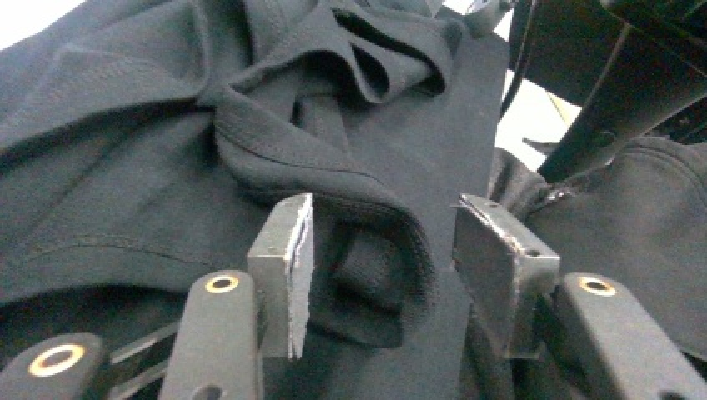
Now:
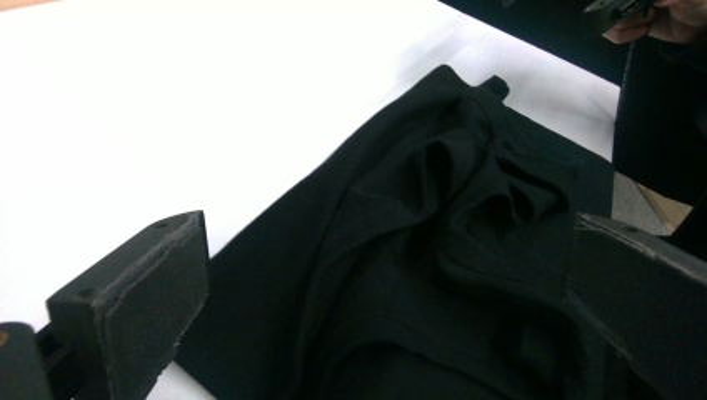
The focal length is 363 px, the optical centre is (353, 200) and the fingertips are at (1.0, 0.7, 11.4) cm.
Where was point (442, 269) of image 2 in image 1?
[226, 161]
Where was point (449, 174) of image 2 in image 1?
[249, 25]
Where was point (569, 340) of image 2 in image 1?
[412, 246]
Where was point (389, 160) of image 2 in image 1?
[157, 9]
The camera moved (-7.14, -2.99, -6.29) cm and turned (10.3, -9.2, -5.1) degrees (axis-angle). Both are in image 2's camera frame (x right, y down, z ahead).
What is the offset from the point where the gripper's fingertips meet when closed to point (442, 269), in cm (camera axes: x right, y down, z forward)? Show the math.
In image 1: (226, 161)
Lens distortion: small
With the camera's turn undone = (226, 161) rotated by (-10.3, 9.2, 5.1) degrees = (290, 219)
Disparity in x = 290 - 442 = -152 px
Pixels from centre = 290 - 353 = -63 px
Depth = (focal length * move right - pixels from centre * move ahead) / disparity = (363 * (-7.14) - (-63) * (-6.29)) / (-152) = (-2591.82 - 396.27) / (-152) = -2988.09 / (-152) = 19.7 cm
Right of the camera = (x - centre x) * depth / focal length = (442 - 353) * 19.7 / 363 = 4.8 cm
Down from the camera = (y - centre y) * depth / focal length = (269 - 200) * 19.7 / 363 = 3.7 cm
From the fingertips = (right, down, depth) - fingertips = (4.8, 3.7, 19.7) - (1.0, 0.7, 11.4) = (3.8, 3.0, 8.3) cm
Would the fingertips close on that exact spot? no
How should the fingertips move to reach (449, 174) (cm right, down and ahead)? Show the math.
In image 1: (249, 25)
Lens distortion: small
With the camera's turn undone = (249, 25) rotated by (-10.3, 9.2, 5.1) degrees = (326, 98)
Disparity in x = 326 - 449 = -123 px
Pixels from centre = 326 - 353 = -27 px
Depth = (focal length * move right - pixels from centre * move ahead) / disparity = (363 * (-7.14) - (-27) * (-6.29)) / (-123) = (-2591.82 - 169.83) / (-123) = -2761.65 / (-123) = 22.5 cm
Right of the camera = (x - centre x) * depth / focal length = (449 - 353) * 22.5 / 363 = 6.0 cm
Down from the camera = (y - centre y) * depth / focal length = (174 - 200) * 22.5 / 363 = -1.6 cm
From the fingertips = (right, down, depth) - fingertips = (6.0, -1.6, 22.5) - (1.0, 0.7, 11.4) = (5.0, -2.3, 11.1) cm
Would the fingertips close on that exact spot? no
